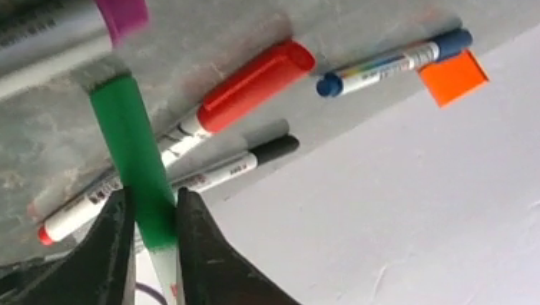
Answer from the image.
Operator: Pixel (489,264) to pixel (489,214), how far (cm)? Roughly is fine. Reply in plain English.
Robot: About 5 cm, straight-line.
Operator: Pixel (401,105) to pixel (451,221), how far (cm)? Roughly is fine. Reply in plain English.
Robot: About 13 cm, straight-line.
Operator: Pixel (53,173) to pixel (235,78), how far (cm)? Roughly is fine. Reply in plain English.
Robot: About 7 cm, straight-line.
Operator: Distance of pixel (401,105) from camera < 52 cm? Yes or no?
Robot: No
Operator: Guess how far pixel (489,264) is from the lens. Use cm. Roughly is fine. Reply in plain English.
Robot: Close to 70 cm.
